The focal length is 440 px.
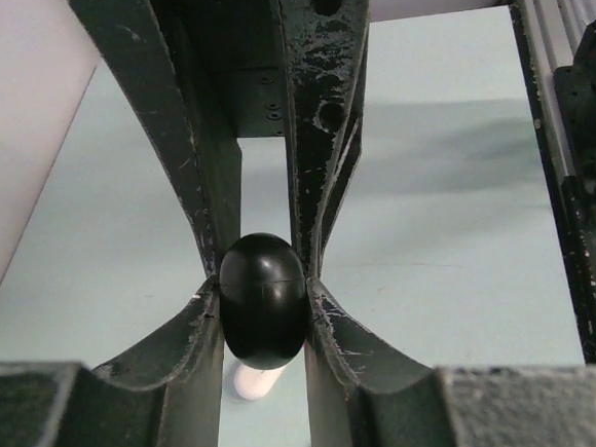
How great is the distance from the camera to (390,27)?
70.8 centimetres

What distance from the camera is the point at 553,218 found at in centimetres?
49.7

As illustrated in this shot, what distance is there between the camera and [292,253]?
12.8cm

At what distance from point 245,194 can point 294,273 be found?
0.478 metres

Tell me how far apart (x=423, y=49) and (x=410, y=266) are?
356 mm

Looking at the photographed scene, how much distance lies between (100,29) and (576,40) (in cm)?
68.7

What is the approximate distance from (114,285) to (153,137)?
0.472 meters

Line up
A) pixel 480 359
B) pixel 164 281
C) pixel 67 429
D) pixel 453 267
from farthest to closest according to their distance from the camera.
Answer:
pixel 164 281 > pixel 453 267 > pixel 480 359 > pixel 67 429

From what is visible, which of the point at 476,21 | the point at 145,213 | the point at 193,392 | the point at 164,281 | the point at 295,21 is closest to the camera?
the point at 193,392

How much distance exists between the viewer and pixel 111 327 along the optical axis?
20.74 inches

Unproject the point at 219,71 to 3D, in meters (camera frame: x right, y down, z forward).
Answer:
(-0.027, -0.051, 0.149)

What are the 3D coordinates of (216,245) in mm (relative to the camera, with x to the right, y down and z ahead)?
(-29, 8, 155)

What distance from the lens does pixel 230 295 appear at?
4.71 inches

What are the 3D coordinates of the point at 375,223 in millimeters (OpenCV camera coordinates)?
(91, 0, 533)

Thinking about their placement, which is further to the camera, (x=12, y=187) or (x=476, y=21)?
(x=476, y=21)

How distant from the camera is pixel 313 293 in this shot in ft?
0.415

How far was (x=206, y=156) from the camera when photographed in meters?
0.144

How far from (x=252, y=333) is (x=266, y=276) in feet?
0.052

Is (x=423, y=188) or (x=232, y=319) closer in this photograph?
(x=232, y=319)

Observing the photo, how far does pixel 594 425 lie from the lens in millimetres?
32

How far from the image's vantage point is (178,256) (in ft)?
1.843

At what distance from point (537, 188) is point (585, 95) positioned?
11.4cm

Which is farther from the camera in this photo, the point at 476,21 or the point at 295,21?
the point at 476,21
